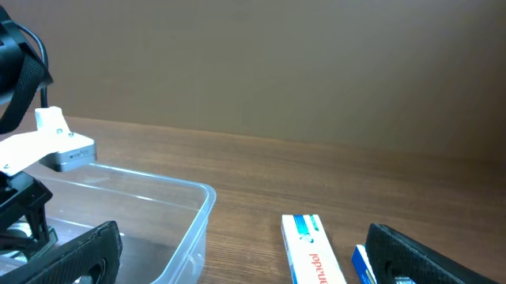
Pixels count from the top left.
**The white box at <315, 268> is fixed in place; which horizontal direction should the container at <159, 206> be shifted to reach it?**
right

**On screen, must the container at <159, 206> move down or up to reach the white box at <315, 268>?**
down

**Will moving the gripper forward by 10 inches overshoot the container at <159, 206> at the fingertips?**
Yep

